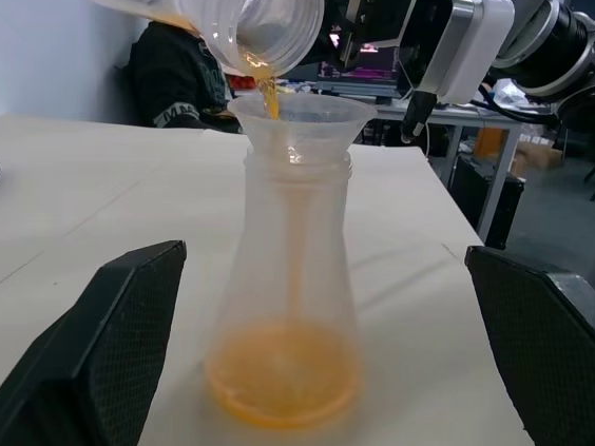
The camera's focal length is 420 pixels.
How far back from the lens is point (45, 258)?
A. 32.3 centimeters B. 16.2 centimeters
A
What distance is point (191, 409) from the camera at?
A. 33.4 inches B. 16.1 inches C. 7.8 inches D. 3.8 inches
C
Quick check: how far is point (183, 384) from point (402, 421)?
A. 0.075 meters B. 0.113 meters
B
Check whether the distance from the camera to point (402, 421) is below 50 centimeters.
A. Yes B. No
A
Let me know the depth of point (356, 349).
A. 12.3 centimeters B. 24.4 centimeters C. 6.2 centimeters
B
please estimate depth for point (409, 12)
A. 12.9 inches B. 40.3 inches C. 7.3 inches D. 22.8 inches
C
